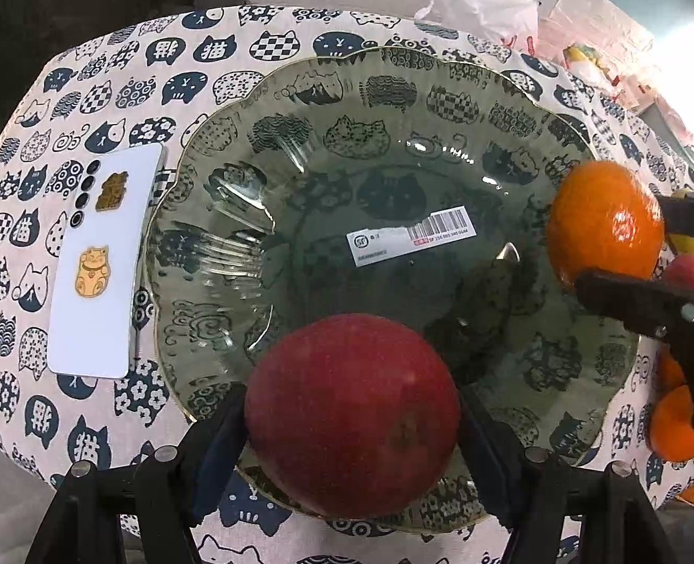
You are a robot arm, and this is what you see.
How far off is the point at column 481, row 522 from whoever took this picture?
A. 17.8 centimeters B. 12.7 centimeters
B. 12.7 centimeters
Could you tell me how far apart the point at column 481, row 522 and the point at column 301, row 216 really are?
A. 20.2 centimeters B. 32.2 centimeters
A. 20.2 centimeters
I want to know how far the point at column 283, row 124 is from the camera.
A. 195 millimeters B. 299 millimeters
A. 195 millimeters
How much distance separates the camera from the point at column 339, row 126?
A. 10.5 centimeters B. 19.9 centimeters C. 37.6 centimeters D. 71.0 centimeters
B. 19.9 centimeters
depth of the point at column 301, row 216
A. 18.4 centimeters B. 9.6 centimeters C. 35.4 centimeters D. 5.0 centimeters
A. 18.4 centimeters
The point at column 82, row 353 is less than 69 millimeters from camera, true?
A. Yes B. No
B. No
